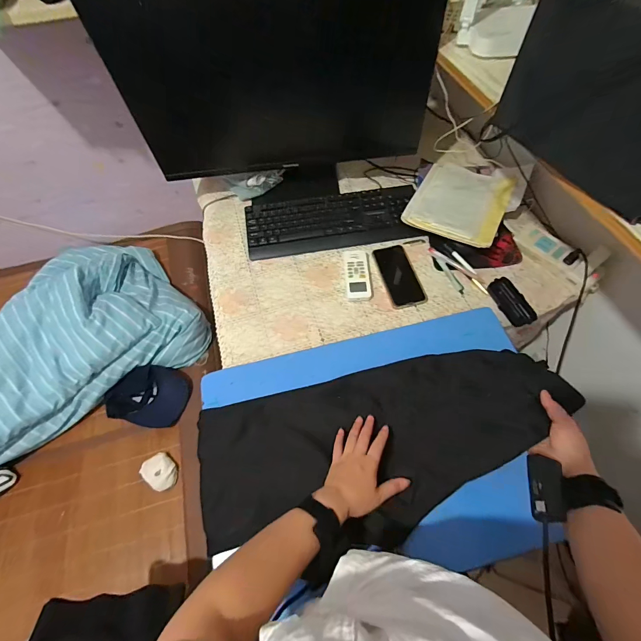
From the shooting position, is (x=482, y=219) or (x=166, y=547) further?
(x=166, y=547)

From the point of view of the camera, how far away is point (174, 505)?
87.2 centimetres

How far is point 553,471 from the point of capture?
39.6 cm

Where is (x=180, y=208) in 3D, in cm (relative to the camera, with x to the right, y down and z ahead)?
(-56.7, -45.2, 133.8)

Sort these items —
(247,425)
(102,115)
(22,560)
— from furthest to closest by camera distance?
(102,115), (22,560), (247,425)

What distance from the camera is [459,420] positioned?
20.45 inches

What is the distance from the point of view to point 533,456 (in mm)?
414

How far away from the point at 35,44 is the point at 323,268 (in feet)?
2.747

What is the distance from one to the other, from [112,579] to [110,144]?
1.202 meters

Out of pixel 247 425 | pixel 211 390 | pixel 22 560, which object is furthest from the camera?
pixel 22 560

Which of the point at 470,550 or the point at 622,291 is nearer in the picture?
the point at 470,550

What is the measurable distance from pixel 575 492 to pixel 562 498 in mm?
18

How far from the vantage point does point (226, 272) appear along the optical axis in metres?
0.786

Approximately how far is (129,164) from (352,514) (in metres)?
1.225

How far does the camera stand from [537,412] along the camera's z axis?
18.93 inches

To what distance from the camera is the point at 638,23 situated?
33.2 centimetres

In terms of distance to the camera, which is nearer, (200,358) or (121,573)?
(121,573)

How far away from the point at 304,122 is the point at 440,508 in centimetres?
86.4

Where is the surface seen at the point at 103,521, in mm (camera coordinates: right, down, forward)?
(-561, 521, 857)

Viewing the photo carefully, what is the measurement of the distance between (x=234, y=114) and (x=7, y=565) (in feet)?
3.989

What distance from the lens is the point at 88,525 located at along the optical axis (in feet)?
2.789

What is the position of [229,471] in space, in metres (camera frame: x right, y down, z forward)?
(-0.147, 0.244, 0.534)

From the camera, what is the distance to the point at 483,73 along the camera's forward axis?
588 millimetres
